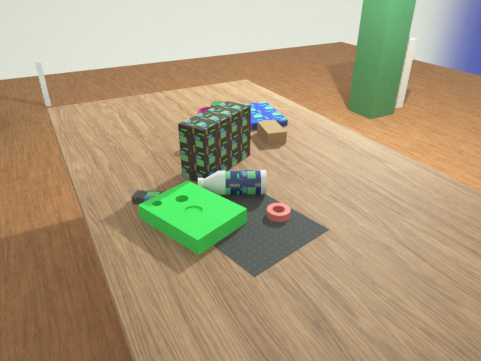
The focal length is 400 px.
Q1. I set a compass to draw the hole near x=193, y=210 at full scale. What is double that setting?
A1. 45 mm.

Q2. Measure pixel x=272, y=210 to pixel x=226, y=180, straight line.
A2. 154 mm.

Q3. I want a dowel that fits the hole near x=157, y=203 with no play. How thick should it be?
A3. 25 mm.

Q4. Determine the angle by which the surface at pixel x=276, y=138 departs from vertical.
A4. 0°.

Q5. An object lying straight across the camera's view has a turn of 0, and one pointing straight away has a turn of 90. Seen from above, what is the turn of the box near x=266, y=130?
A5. 75°.

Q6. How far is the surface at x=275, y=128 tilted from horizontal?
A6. 0°.

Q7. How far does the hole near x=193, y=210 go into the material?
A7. 4 mm.

